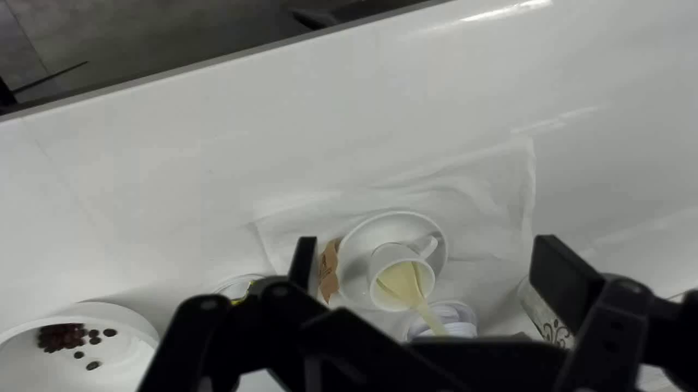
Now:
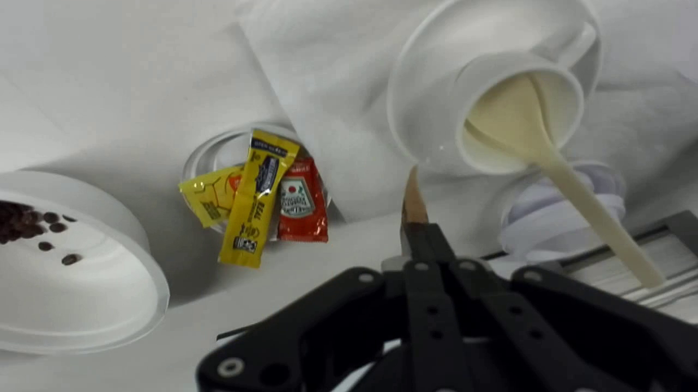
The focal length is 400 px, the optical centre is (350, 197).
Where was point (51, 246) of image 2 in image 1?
[83, 355]
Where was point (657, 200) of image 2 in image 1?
[500, 325]
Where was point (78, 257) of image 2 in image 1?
[100, 363]
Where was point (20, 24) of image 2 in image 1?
[129, 219]
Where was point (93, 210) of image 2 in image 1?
[147, 329]
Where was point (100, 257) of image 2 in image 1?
[117, 363]
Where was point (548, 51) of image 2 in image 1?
[416, 247]
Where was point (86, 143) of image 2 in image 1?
[140, 283]
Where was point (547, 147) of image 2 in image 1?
[419, 298]
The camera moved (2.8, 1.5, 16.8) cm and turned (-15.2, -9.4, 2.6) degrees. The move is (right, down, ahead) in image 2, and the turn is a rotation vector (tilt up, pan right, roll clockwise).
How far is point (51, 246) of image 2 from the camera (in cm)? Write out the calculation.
Match in image 1: (83, 355)
Lens distortion: small
Corrected for the turn = (83, 355) rotated by (15.2, 9.4, -2.6) degrees = (186, 242)
Disparity in x = 186 - 51 = 135 px
Pixels from centre = 186 - 350 = -164 px
Depth = (focal length · move right - pixels from centre · move ahead) / disparity = (400 · 2.8 - (-164) · 16.8) / 135 = (1120 - (-2755.2)) / 135 = 3875.2 / 135 = 28.7 cm
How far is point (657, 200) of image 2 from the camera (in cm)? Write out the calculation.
Match in image 1: (500, 325)
Lens distortion: small
Corrected for the turn = (500, 325) rotated by (15.2, 9.4, -2.6) degrees = (575, 212)
Disparity in x = 575 - 657 = -82 px
Pixels from centre = 575 - 350 = 225 px
Depth = (focal length · move right - pixels from centre · move ahead) / disparity = (400 · 2.8 - 225 · 16.8) / (-82) = (1120 - 3780) / (-82) = -2660 / (-82) = 32.4 cm
